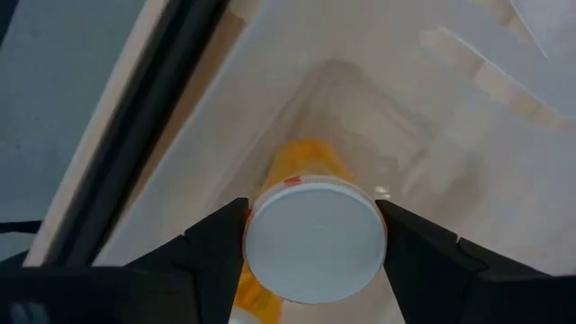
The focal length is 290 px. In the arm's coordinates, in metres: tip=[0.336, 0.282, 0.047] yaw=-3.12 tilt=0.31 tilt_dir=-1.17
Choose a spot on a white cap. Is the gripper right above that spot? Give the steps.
White cap: at (314, 238)
Going straight down, the gripper lands at: (317, 215)
Offset right in the image ≈ 0.000 m
Offset up in the image ≈ -0.004 m
Image right, in the arm's axes = (cos(yaw), sin(yaw)) = (cos(-3.12), sin(-3.12)) = (-1.000, -0.022)
Image up, in the arm's axes = (-sin(yaw), cos(yaw)) = (0.022, -1.000)
Move = offset right * image right + offset up * image up = 0.000 * (-1.000, -0.022) + (-0.004) * (0.022, -1.000) = (0.000, 0.004) m
Target = tip + move = (0.336, 0.282) + (0.000, 0.004) = (0.336, 0.286) m
Distance to move = sqrt(0.000^2 + 0.004^2) = 0.004 m
Lined up (within 0.02 m)? 0.004 < 0.02, so yes
